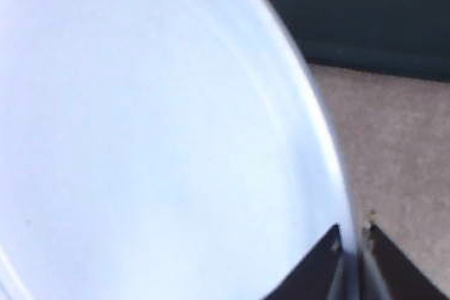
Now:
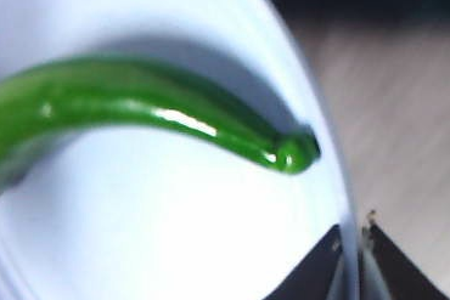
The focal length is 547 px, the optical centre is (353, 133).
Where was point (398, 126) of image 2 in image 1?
hidden
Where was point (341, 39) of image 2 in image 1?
hidden
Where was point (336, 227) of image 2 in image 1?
on the gripper
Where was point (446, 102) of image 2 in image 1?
[349, 114]
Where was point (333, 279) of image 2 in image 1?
on the gripper
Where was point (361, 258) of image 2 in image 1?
on the gripper
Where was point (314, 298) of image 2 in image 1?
on the gripper
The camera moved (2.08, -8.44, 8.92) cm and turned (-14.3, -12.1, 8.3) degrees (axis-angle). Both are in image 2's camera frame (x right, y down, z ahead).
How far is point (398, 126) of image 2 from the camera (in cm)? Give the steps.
Match in image 1: hidden, so can't triangulate
Depth ≈ 23.3 cm
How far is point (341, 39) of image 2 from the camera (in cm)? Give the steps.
Match in image 1: hidden, so can't triangulate
Depth ≈ 24.1 cm
